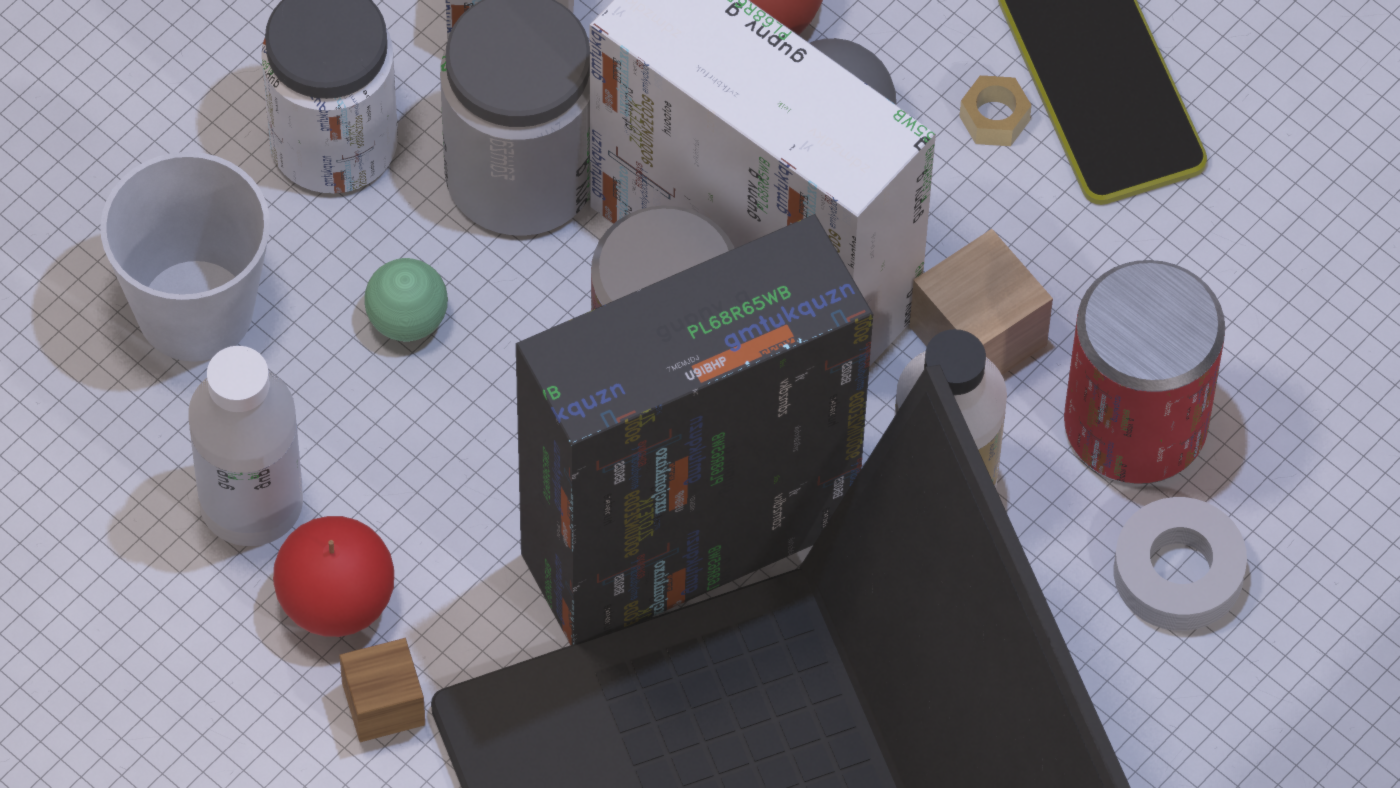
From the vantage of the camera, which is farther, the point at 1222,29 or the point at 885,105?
the point at 1222,29

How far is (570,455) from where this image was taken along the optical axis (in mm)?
3083

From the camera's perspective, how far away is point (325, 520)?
3249 millimetres

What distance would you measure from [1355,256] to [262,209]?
0.57 meters

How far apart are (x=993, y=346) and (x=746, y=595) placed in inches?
7.12

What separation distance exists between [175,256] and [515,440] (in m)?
0.20

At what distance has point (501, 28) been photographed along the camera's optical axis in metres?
3.29

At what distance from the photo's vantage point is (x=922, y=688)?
3187mm

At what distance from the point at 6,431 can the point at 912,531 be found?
48.4 cm

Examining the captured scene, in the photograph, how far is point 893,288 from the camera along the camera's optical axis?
129.90 inches

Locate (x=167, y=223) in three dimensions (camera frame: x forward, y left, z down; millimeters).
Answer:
(3338, 273, -87)

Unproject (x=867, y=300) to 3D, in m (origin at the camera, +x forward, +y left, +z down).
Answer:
(3.275, -0.084, -0.047)

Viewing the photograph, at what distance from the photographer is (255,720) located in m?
3.25

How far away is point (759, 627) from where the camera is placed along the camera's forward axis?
326.5 centimetres

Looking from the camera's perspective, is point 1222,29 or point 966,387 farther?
point 1222,29

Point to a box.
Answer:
(758, 140)

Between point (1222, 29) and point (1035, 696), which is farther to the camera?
point (1222, 29)

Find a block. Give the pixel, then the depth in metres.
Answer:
[984, 301], 3.310 metres

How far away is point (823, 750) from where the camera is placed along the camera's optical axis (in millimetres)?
3234
